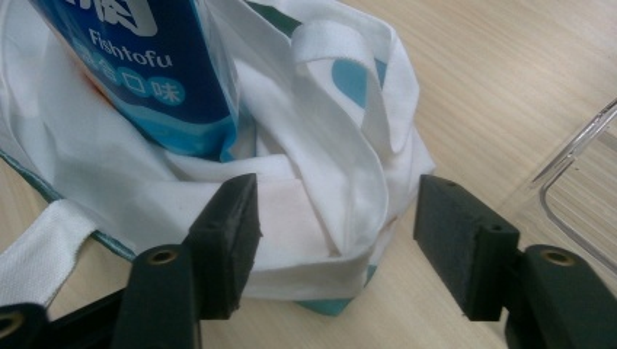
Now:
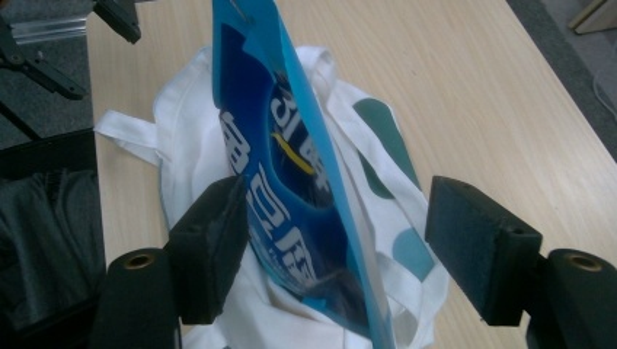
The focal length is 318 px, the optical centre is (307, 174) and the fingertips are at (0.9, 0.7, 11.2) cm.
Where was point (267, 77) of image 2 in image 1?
out of view
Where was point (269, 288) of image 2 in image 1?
[171, 163]
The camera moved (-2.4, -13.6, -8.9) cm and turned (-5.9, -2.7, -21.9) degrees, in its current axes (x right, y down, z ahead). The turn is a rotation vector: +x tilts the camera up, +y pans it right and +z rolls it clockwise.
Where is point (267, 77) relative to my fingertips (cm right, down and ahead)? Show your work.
Same point in image 1: out of view, so can't triangulate
Depth by eye ~ 15.3 cm
Right of the camera = (x - centre x) * depth / focal length = (267 - 307) * 15.3 / 318 = -1.9 cm
Down from the camera = (y - centre y) * depth / focal length = (77 - 174) * 15.3 / 318 = -4.7 cm
Offset = (right, down, depth) - fingertips = (-1.9, -4.7, 15.3) - (0.9, 0.7, 11.2) = (-2.8, -5.4, 4.1) cm
Between the fingers? no
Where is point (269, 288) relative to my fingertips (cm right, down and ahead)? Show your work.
Same point in image 1: (171, 163)
Lens distortion: small
With the camera's turn undone = (171, 163) rotated by (5.9, 2.7, 21.9) degrees = (206, 84)
Disparity in y = 84 - 288 = -204 px
Pixels from centre = 84 - 174 = -90 px
Depth = (focal length * move down - pixels from centre * move ahead) / disparity = (318 * (-13.6) - (-90) * (-8.9)) / (-204) = (-4324.8 - 801) / (-204) = -5125.8 / (-204) = 25.1 cm
Right of the camera = (x - centre x) * depth / focal length = (269 - 307) * 25.1 / 318 = -3.0 cm
Down from the camera = (y - centre y) * depth / focal length = (288 - 174) * 25.1 / 318 = 9.0 cm
Offset = (right, down, depth) - fingertips = (-3.0, 9.0, 25.1) - (0.9, 0.7, 11.2) = (-3.9, 8.3, 13.9) cm
Between the fingers? no
